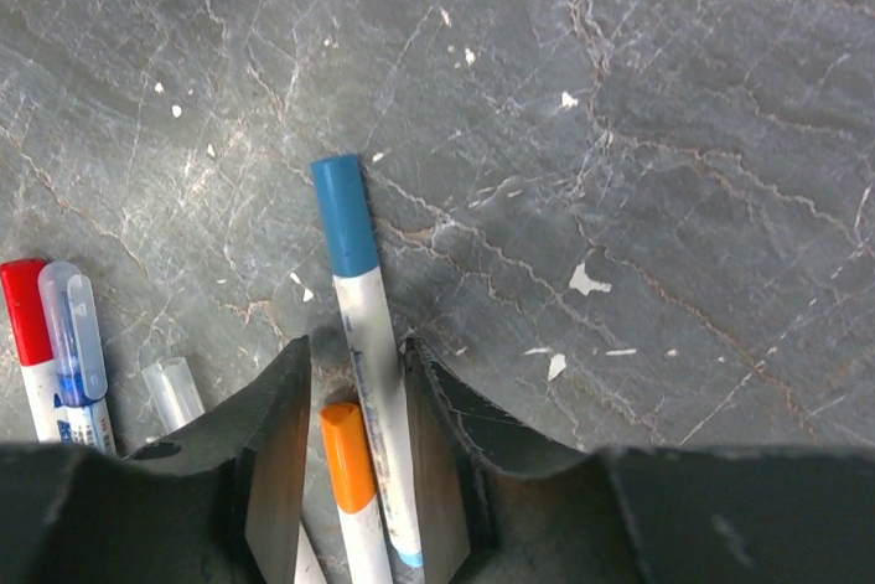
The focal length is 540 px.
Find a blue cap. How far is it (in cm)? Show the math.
Pixel: (343, 212)
Opposite edges: (334, 157), (358, 276)
Size in pixels = √((358 - 334)² + (276 - 157)²) = 121 px
Actual size ≈ 3.0 cm
Distance = focal length × actual size / size in pixels = 540 × 3.0 / 121 = 13.4 cm
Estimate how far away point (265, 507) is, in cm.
7.0
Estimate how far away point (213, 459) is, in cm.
6.9
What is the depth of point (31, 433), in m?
0.180
